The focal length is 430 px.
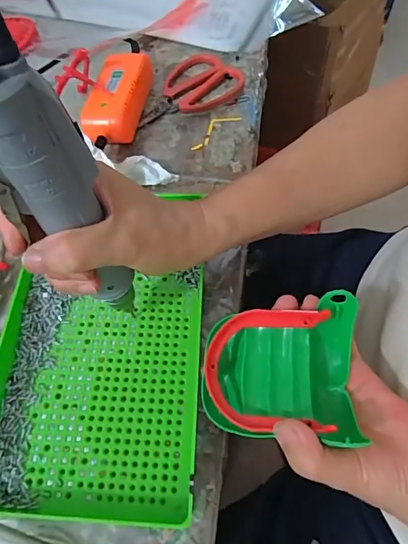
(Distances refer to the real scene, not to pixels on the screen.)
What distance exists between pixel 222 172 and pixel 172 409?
0.237m

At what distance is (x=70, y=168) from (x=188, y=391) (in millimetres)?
192

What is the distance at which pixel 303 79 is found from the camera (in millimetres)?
903

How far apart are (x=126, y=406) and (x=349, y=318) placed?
0.171 meters

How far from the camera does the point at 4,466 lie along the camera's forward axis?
298mm

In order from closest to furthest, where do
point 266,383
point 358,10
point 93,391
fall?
1. point 266,383
2. point 93,391
3. point 358,10

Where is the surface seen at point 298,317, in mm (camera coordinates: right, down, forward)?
(63, 30, 286)

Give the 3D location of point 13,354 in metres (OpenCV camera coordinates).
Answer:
(-0.146, 0.062, 0.330)

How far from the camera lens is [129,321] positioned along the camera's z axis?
1.140 feet

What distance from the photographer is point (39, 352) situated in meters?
0.336

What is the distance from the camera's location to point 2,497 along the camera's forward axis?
28.9cm

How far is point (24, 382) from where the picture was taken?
32.5cm

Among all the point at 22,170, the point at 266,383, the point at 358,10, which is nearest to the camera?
the point at 22,170

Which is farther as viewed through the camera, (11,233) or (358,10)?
(358,10)

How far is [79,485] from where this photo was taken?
295 mm

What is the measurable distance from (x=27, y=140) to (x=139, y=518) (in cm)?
24.3

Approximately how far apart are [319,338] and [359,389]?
0.153 feet

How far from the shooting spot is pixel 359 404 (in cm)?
29.6

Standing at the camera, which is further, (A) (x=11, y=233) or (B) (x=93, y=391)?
(B) (x=93, y=391)

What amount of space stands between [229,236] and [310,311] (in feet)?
0.239

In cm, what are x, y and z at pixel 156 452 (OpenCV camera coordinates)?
(-3.3, 12.5, 30.4)

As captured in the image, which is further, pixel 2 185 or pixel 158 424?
pixel 158 424

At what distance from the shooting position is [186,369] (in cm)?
32.9
